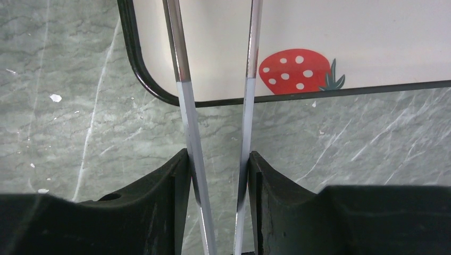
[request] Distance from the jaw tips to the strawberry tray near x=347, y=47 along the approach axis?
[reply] About 4.0 in.
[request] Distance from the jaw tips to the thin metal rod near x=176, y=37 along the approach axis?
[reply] About 1.2 in.
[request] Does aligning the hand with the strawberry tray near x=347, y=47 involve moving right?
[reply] yes
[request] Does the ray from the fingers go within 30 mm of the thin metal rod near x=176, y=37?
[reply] no
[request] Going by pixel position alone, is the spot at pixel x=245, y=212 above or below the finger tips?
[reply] Below.
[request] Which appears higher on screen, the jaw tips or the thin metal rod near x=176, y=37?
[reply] The thin metal rod near x=176, y=37.
